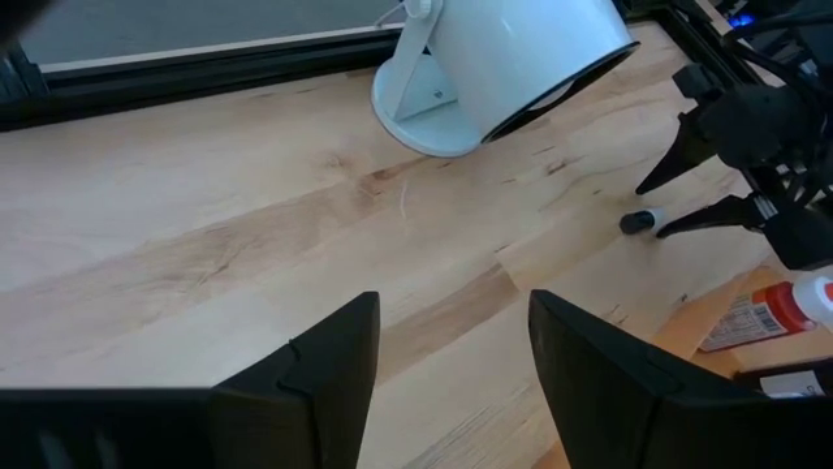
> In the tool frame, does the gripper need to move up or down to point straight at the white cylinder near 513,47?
up
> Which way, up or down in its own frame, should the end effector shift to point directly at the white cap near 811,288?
down
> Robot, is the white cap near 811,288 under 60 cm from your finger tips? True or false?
true
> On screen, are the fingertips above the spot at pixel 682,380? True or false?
true
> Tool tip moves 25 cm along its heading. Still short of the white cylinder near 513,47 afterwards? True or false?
false
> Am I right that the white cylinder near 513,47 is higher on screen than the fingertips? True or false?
true
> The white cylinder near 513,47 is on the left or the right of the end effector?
right
